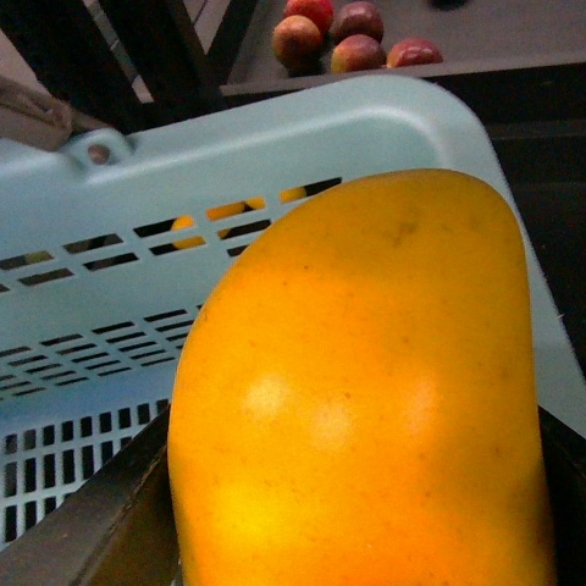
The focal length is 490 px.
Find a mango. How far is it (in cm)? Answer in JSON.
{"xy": [353, 368], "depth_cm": 6.4}
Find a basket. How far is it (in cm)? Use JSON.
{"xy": [292, 134], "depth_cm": 16.2}
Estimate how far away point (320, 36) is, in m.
0.807
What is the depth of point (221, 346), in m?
0.070
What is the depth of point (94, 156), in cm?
15.6
